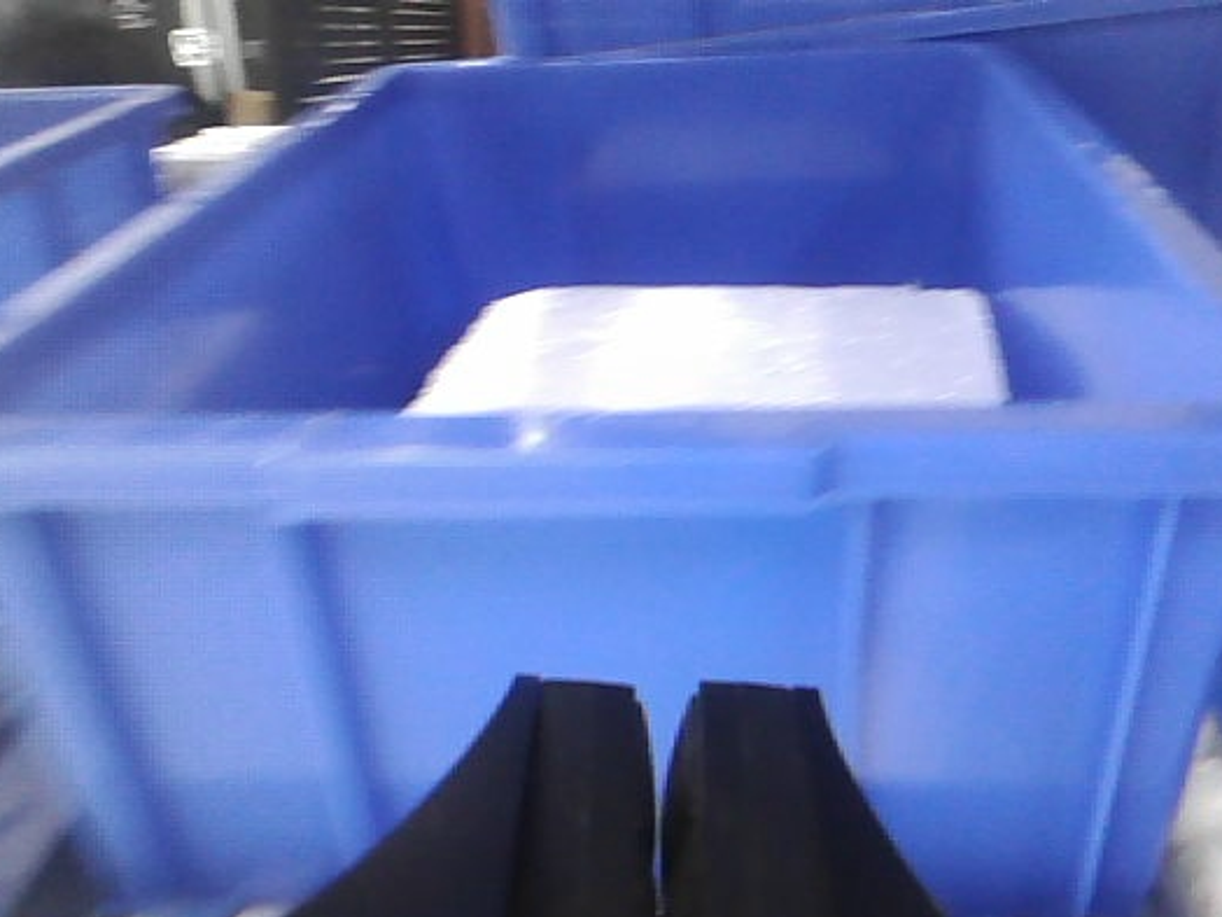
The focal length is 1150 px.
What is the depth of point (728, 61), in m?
0.632
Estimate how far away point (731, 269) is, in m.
0.688
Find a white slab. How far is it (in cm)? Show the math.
Position in the image: (714, 351)
Edges: (447, 354), (1000, 343)
Span in the image = √((1000 - 447)² + (354 - 343)²) = 553 px
Real span ≈ 25.2 cm
Distance = focal length × real span / span in the image = 1150 × 25.2 / 553 = 52.4 cm
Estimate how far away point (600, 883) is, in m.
0.087
